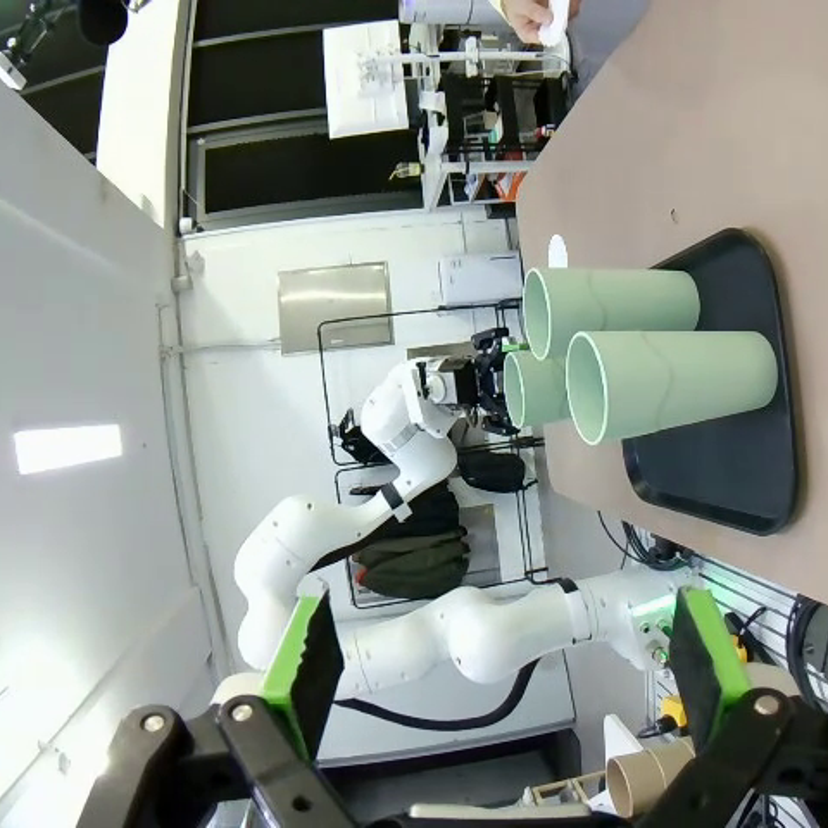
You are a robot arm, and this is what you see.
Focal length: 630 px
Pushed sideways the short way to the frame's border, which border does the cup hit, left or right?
Right.
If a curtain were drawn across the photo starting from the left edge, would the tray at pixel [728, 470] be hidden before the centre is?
No.
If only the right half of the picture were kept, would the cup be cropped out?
No.
